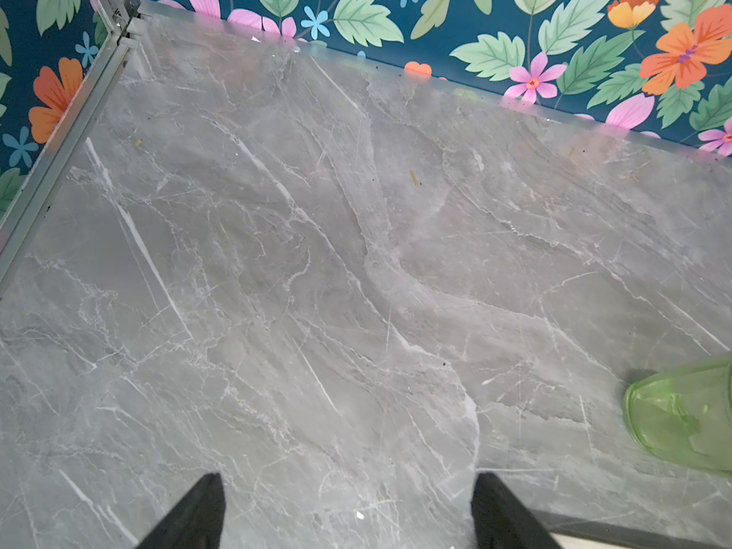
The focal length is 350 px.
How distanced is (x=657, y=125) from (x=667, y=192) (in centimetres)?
9.6

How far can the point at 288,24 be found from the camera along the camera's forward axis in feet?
1.370

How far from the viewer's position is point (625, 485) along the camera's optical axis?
0.942ft

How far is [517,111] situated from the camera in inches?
16.53

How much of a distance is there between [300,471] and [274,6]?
44.0 centimetres

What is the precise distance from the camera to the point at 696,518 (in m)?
0.286

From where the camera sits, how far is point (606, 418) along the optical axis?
305 mm

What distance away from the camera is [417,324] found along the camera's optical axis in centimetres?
30.8

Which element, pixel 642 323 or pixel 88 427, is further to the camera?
pixel 642 323

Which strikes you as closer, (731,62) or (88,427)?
(88,427)

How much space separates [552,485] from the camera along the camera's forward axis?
27.8 cm

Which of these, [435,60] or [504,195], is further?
[435,60]

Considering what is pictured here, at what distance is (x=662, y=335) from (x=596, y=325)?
6.6 centimetres

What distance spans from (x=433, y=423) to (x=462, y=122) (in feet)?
0.970

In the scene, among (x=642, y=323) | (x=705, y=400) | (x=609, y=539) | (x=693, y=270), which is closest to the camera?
(x=705, y=400)

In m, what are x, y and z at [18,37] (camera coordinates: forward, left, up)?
(0.324, 0.320, 0.204)

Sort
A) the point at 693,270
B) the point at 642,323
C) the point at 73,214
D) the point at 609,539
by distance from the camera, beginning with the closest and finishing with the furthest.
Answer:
the point at 609,539, the point at 73,214, the point at 642,323, the point at 693,270

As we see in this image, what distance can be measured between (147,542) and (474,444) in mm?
260

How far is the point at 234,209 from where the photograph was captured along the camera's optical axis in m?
0.320

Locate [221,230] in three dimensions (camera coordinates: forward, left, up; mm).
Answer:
(310, 128, 35)

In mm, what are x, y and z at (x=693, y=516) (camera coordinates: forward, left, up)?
(286, -262, -181)

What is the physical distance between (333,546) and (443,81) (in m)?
0.438

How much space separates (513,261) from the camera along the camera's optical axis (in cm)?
34.6
